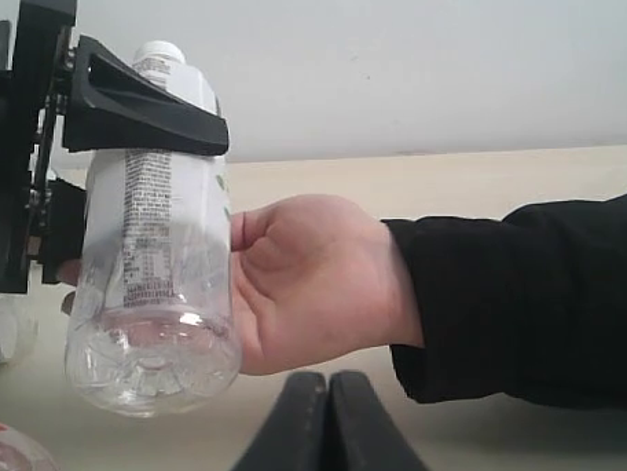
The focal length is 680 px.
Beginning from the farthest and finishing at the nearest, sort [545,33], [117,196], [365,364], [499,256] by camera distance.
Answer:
[545,33] > [365,364] > [499,256] > [117,196]

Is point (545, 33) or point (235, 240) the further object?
point (545, 33)

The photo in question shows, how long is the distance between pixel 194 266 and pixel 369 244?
89 millimetres

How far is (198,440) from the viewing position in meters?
0.38

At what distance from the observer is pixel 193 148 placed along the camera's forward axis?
26.0 cm

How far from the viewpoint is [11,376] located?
42.4 cm

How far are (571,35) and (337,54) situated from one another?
0.23m

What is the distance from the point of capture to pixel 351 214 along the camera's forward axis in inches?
11.66

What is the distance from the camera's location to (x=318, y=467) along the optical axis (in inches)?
3.54

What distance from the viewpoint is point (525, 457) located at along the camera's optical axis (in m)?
0.36

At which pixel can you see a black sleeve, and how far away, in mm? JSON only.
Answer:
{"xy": [574, 294], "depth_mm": 291}

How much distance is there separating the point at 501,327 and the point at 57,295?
337 mm

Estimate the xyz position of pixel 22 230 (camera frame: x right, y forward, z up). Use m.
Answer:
(-0.112, 0.264, 0.002)

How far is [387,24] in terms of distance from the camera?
2.095 feet

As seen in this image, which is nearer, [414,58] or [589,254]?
[589,254]

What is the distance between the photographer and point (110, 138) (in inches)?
9.72

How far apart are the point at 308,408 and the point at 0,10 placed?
0.62 metres

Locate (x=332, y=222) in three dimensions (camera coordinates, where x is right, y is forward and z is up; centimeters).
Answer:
(0.8, 28.9, 0.6)
